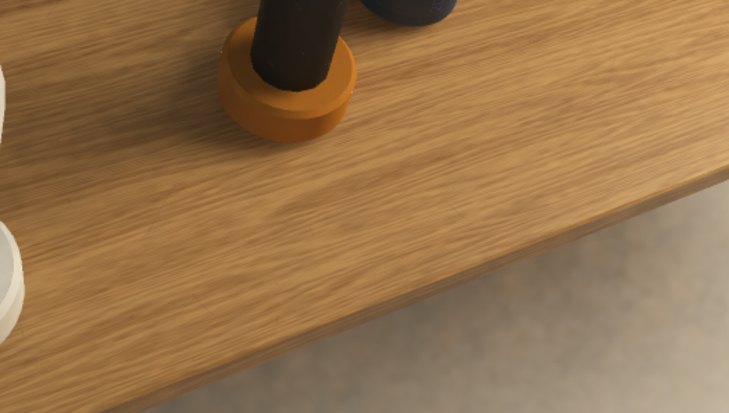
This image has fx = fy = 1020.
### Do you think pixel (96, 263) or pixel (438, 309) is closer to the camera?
Pixel (96, 263).

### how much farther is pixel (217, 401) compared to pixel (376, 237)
0.737 m.

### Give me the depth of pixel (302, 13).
0.622 m.

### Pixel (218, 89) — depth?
0.706 m.

